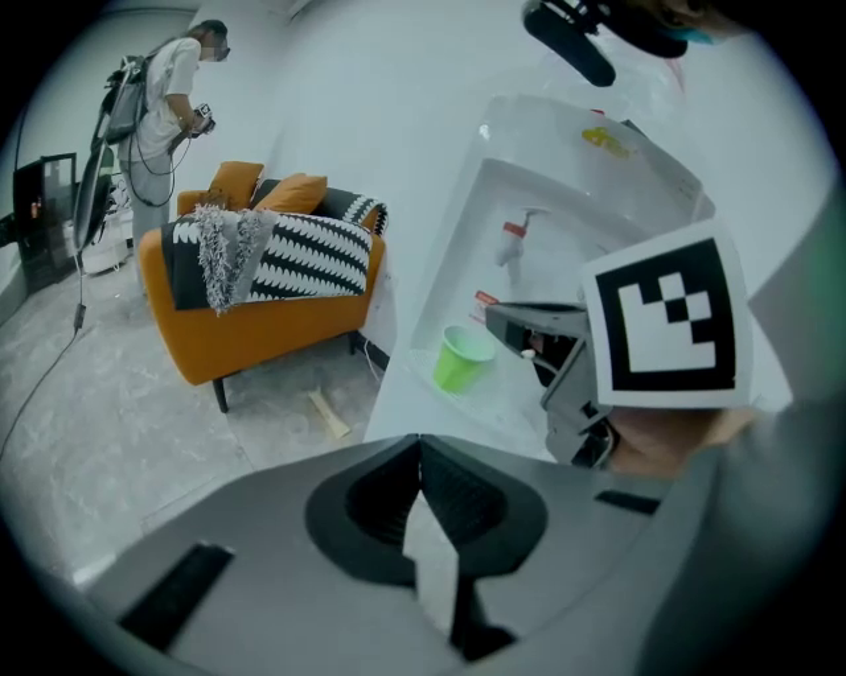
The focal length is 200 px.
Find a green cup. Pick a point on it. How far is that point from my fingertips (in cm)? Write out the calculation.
Where the fingertips would meet: at (436, 429), depth ≈ 11.0 cm
Green cup: at (454, 365), depth ≈ 25.8 cm
Forward = object depth - fingertip depth = 25.8 - 11.0 = 14.8 cm
Right of the fingertips ≈ 3.3 cm
Down from the fingertips ≈ -1.7 cm
Total distance = √(forward² + right² + down²) = √(14.8² + 3.3² + (-1.7)²) = 15.3 cm
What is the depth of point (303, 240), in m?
0.401
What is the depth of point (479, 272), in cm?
25.9
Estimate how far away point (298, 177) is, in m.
0.528
